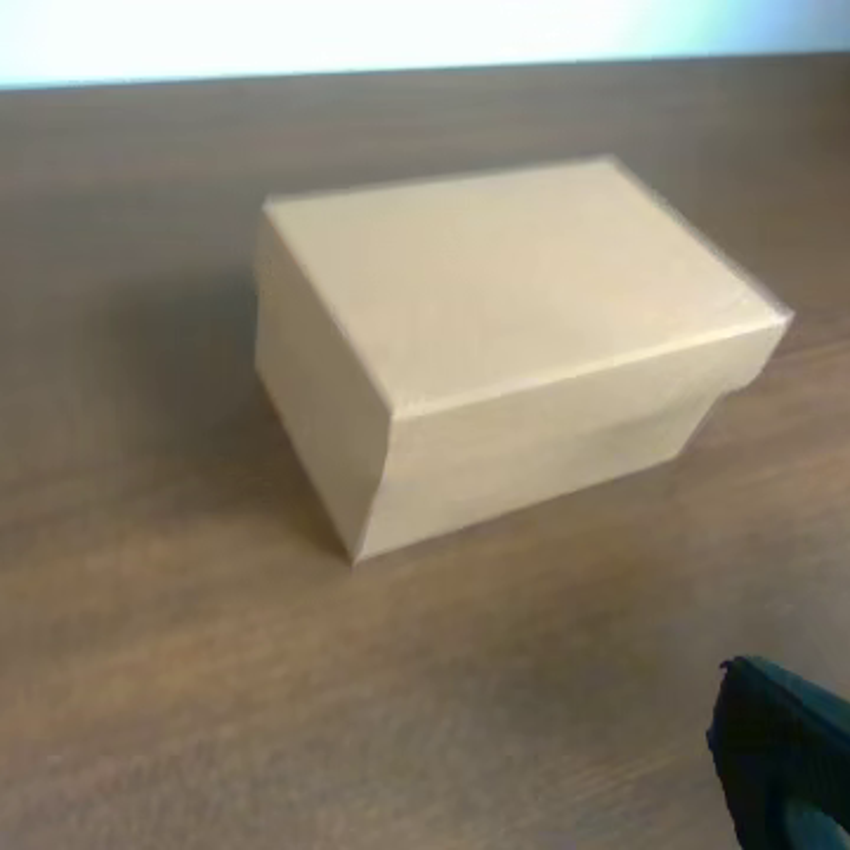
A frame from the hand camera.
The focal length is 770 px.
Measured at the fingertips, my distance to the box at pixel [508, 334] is 22 cm.
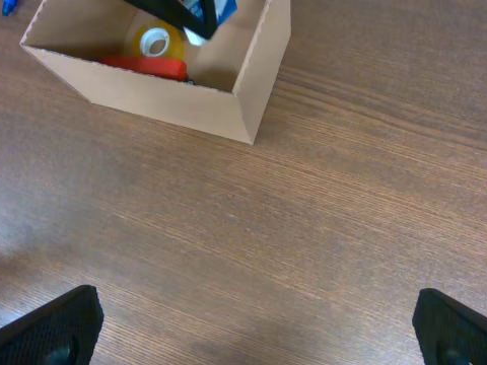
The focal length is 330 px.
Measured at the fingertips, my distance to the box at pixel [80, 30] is 32 cm.
